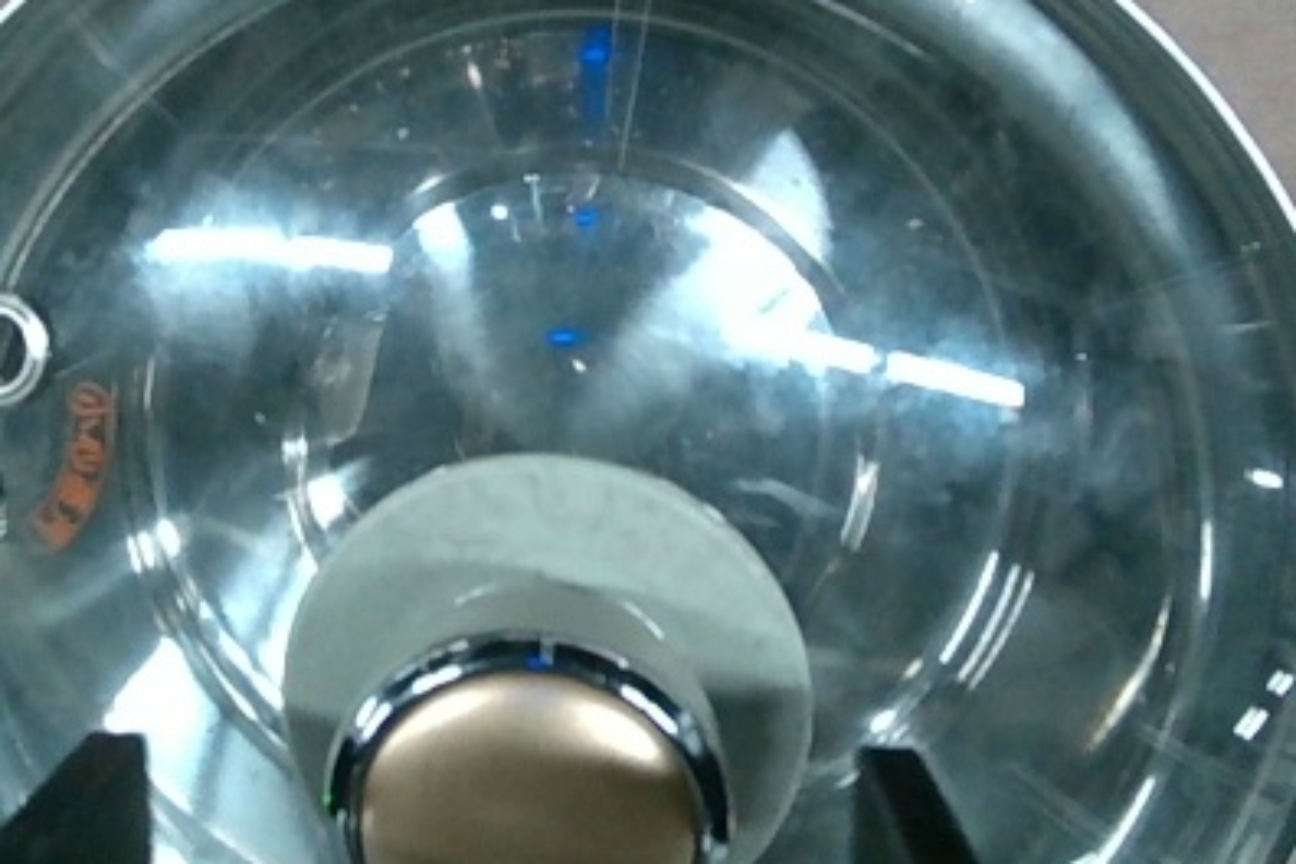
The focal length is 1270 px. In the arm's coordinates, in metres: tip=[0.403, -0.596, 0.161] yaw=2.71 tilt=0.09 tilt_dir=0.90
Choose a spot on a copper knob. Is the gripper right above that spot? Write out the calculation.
Copper knob: pixel (528, 813)
Going straight down, the gripper lands at: (503, 817)
Offset right in the image ~ 0.006 m
Offset up in the image ~ 0.019 m
Image right, in the arm's axes = (cos(yaw), sin(yaw)) = (cos(2.71), sin(2.71)) = (-0.908, 0.418)
Image up, in the arm's axes = (-sin(yaw), cos(yaw)) = (-0.418, -0.908)
Move = offset right * image right + offset up * image up = 0.006 * (-0.908, 0.418) + 0.019 * (-0.418, -0.908) = (-0.013, -0.015) m
New position = tip + move = (0.403, -0.596) + (-0.013, -0.015) = (0.390, -0.611) m
Length of the move = sqrt((-0.013)**2 + (-0.015)**2) = 0.01985 m
Lined up (within 0.02 m)? 0.01985 < 0.02, so yes
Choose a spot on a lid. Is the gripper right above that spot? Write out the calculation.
Lid: pixel (610, 263)
Going straight down, the gripper lands at: (503, 817)
Offset right in the image ~ 0.015 m
Offset up in the image ~ 0.068 m
Image right, in the arm's axes = (cos(yaw), sin(yaw)) = (cos(2.71), sin(2.71)) = (-0.908, 0.418)
Image up, in the arm's axes = (-sin(yaw), cos(yaw)) = (-0.418, -0.908)
Move = offset right * image right + offset up * image up = 0.015 * (-0.908, 0.418) + 0.068 * (-0.418, -0.908) = (-0.042, -0.055) m
New position = tip + move = (0.403, -0.596) + (-0.042, -0.055) = (0.361, -0.651) m
Length of the move = sqrt((-0.042)**2 + (-0.055)**2) = 0.069 m
Lined up (within 0.02 m)? 0.069 >= 0.02, so no
